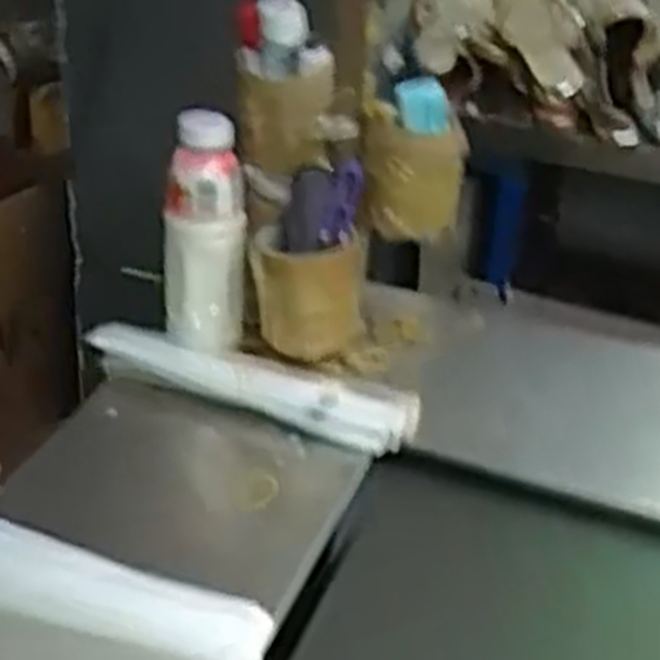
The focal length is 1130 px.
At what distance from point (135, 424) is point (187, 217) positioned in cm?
17.4

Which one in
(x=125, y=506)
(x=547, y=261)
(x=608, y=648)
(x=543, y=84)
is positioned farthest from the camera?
(x=547, y=261)

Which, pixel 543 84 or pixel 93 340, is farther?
pixel 543 84

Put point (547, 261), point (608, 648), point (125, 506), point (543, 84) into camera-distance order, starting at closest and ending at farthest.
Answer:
point (608, 648)
point (125, 506)
point (543, 84)
point (547, 261)

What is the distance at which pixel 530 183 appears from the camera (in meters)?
1.524

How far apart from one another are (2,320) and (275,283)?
3.686 feet

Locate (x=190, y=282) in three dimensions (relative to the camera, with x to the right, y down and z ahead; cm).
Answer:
(-11.5, -4.0, 94.8)

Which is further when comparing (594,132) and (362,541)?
(594,132)

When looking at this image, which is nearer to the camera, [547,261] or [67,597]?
[67,597]

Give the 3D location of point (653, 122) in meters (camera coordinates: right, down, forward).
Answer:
(0.423, -0.271, 1.458)

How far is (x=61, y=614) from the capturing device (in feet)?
2.415

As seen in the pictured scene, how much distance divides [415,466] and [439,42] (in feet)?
2.851

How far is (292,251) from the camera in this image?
0.907 metres

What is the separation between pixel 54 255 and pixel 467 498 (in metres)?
1.161

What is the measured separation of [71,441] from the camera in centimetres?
94.0

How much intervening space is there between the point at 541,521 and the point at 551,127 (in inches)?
29.36

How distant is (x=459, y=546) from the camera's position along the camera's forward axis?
0.864m

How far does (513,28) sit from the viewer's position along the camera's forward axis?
1613 millimetres

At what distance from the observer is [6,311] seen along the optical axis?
1896 millimetres

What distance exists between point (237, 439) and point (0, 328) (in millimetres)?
1094

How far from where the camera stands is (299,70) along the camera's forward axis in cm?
87.3

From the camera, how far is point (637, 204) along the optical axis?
156.5cm

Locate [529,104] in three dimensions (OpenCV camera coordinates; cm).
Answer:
(27.5, -31.2, 154.5)
